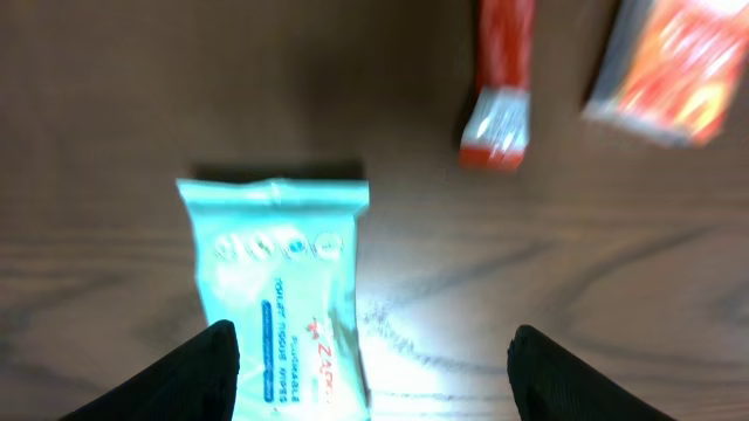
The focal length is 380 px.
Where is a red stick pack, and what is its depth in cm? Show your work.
Pixel: (501, 81)
Edge pixels: (474, 80), (529, 86)
Span in pixels = √((529 − 474)² + (86 − 80)²) = 55 px
True span ≈ 2.6 cm
Depth = focal length × true span ÷ span in pixels = 380 × 2.6 ÷ 55 = 18.0 cm
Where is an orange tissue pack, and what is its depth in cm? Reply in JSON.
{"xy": [667, 70], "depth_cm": 15.7}
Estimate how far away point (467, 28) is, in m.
0.182
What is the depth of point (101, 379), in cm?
20.2
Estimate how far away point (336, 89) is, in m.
0.184
